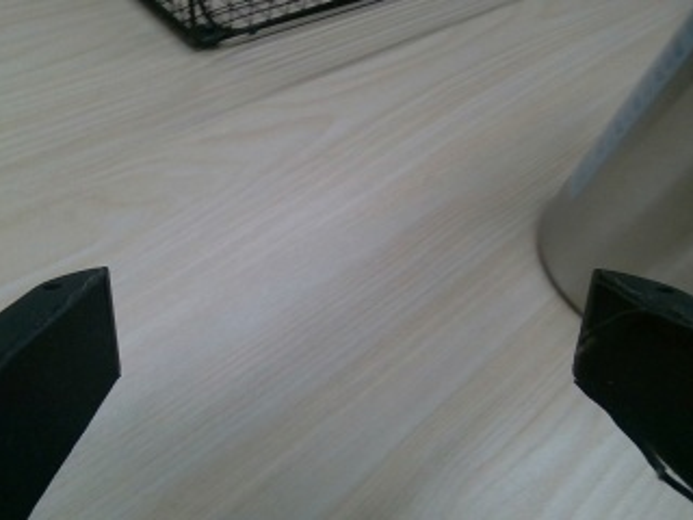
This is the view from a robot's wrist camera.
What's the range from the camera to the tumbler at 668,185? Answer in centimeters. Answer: 14.7 cm.
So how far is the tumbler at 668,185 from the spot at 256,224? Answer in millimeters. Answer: 139 mm.
